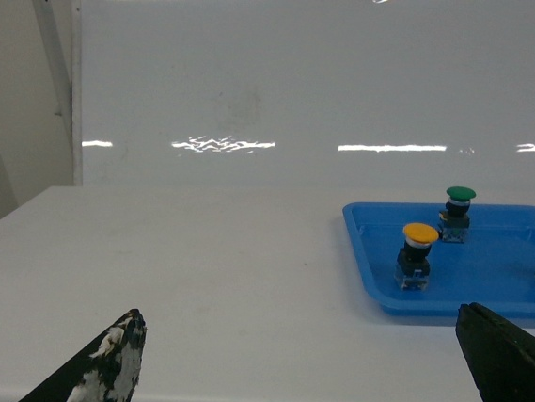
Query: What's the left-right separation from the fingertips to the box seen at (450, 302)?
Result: 0.185 meters right
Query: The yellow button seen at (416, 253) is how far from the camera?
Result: approx. 0.434 meters
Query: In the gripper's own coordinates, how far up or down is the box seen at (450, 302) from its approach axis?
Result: 0.195 meters down
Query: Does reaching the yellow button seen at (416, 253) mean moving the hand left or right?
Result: right
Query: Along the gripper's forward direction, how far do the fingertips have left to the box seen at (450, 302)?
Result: approx. 0.231 meters
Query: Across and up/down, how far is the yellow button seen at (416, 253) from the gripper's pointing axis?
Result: 0.162 meters right and 0.169 meters down
